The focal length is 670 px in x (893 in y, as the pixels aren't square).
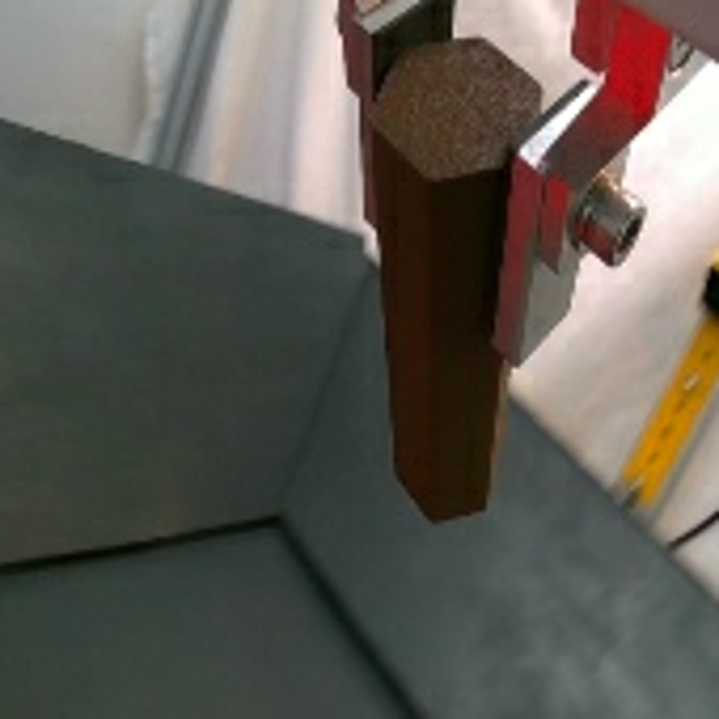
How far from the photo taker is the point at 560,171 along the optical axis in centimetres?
10.4

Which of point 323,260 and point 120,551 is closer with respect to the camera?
point 120,551

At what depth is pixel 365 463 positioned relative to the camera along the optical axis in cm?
56.9

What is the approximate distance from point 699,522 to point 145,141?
856mm

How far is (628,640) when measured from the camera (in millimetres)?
460

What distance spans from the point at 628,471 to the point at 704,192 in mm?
198

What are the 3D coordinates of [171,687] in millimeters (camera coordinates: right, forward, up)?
(-112, 400, -147)

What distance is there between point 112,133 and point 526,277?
3.331 ft

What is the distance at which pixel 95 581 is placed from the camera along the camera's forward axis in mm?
433

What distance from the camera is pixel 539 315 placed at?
0.125m

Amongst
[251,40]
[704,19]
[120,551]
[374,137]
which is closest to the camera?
[704,19]

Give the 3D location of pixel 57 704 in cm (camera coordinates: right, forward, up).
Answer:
(-16.0, 36.0, -13.8)

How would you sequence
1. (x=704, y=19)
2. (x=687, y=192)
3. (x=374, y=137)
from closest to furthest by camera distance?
1. (x=704, y=19)
2. (x=374, y=137)
3. (x=687, y=192)

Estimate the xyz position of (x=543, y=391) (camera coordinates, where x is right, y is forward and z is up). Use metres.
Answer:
(0.181, 0.639, -0.024)

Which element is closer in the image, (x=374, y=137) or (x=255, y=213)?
(x=374, y=137)

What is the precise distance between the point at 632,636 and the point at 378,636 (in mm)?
187

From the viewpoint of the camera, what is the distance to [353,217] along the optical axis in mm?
815

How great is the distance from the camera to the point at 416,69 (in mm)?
130

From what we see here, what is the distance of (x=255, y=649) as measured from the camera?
45.2cm

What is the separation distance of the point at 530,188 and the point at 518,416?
0.475m

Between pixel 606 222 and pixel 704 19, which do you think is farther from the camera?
pixel 606 222

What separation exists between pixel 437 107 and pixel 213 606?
1.289 ft

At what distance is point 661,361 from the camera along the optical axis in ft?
1.919
